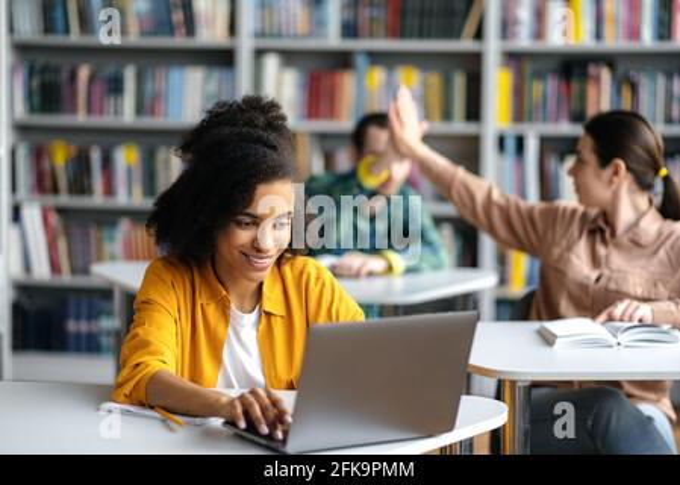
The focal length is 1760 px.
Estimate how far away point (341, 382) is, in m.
2.318
